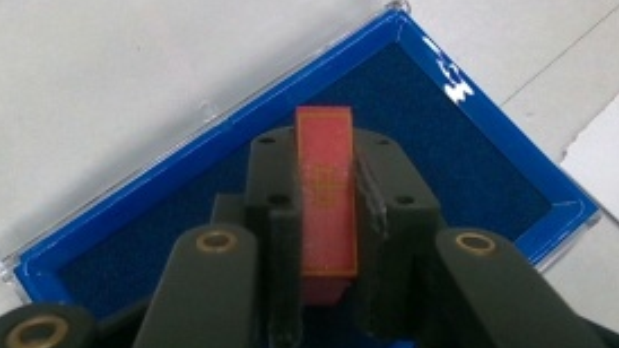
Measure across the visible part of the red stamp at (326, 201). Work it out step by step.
Real span ≈ 4.5 cm
Edges: (323, 106), (330, 302)
Span in the image = √((330 - 323)² + (302 - 106)²) = 196 px
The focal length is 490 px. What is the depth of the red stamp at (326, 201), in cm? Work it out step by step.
Depth = focal length × real span / span in the image = 490 × 4.5 / 196 = 11.2 cm
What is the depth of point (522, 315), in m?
0.064
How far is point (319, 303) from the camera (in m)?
0.121
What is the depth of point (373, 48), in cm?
14.4
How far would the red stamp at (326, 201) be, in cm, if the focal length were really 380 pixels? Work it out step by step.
Depth = focal length × real span / span in the image = 380 × 4.5 / 196 = 8.7 cm
